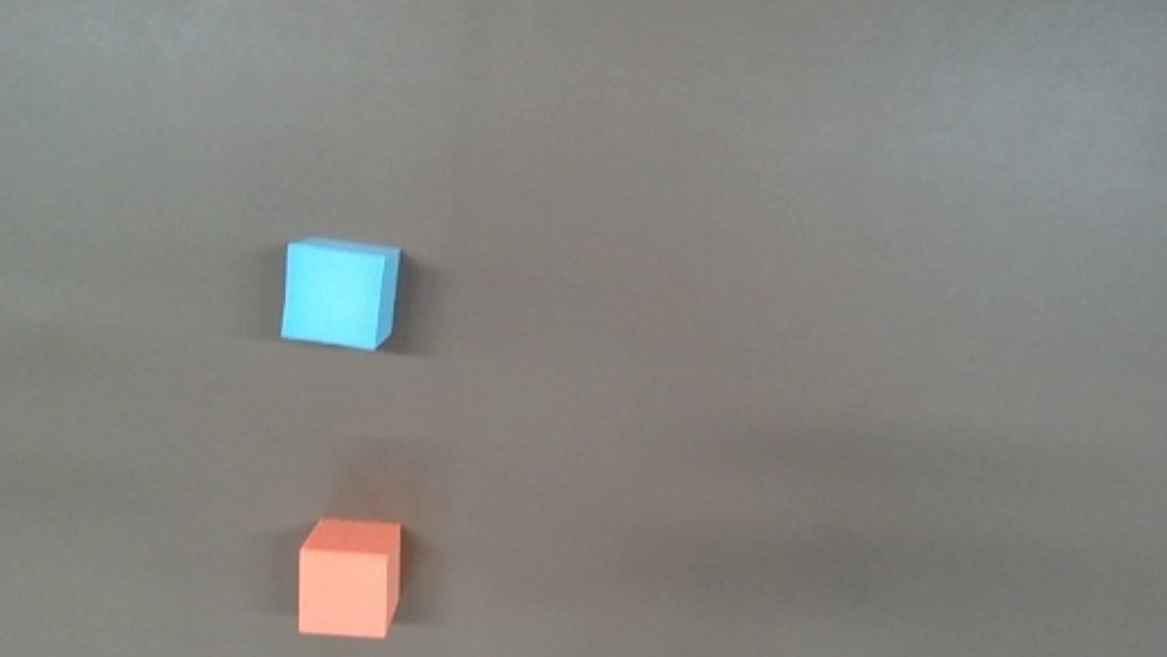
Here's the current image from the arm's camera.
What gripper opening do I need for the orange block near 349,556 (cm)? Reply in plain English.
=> Maybe 6.8 cm.
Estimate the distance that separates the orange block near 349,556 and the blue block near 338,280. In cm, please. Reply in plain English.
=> Around 19.0 cm.
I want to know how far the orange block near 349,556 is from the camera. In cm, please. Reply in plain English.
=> 59.7 cm, roughly.
